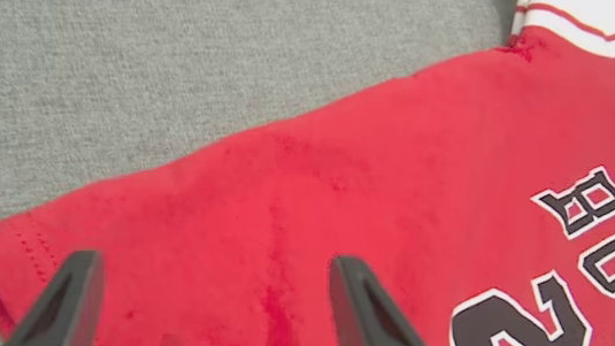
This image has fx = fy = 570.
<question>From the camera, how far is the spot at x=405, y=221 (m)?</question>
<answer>0.225</answer>
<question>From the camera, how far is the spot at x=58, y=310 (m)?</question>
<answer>0.083</answer>
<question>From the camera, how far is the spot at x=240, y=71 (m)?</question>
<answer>0.214</answer>
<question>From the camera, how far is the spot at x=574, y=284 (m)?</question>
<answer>0.268</answer>
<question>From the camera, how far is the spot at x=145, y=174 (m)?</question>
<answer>0.173</answer>
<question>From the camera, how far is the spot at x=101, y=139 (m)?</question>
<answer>0.172</answer>
